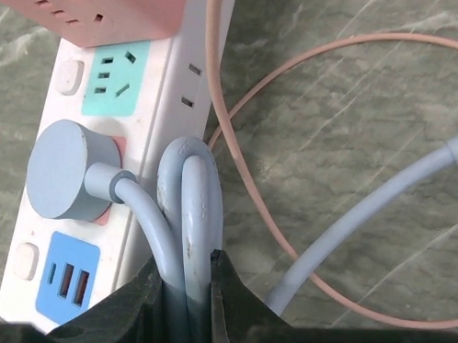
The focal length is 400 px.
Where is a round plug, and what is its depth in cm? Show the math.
Pixel: (72, 147)
Opposite edges: (61, 218), (83, 126)
Span in the image = sqrt((83 - 61)^2 + (218 - 126)^2) = 95 px
Physical span ≈ 3.3 cm
Depth = focal length * physical span / span in the image = 400 * 3.3 / 95 = 13.9 cm
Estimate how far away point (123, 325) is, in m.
0.077
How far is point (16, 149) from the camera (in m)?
0.260
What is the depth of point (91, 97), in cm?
16.1
